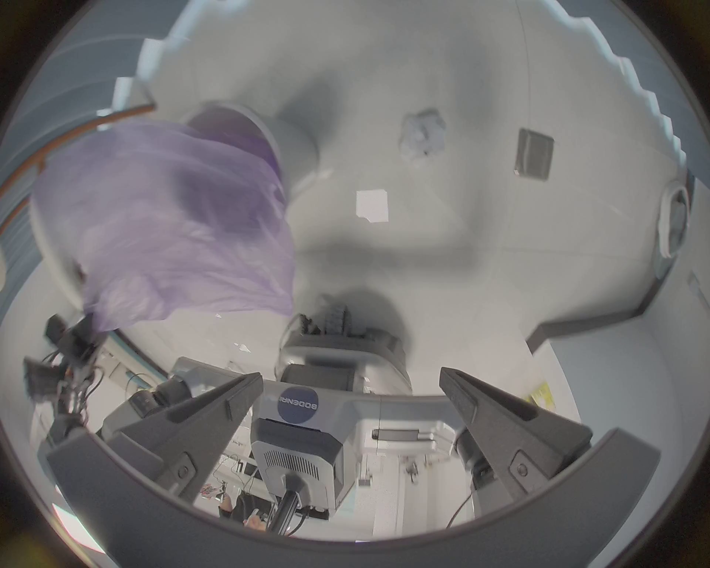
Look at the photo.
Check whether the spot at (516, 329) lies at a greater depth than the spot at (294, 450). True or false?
true

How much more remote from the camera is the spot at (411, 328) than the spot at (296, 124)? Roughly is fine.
~0.42 m

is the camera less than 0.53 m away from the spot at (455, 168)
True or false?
true

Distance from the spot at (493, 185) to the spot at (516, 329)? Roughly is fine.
~0.69 m

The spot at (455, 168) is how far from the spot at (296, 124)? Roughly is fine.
~0.38 m

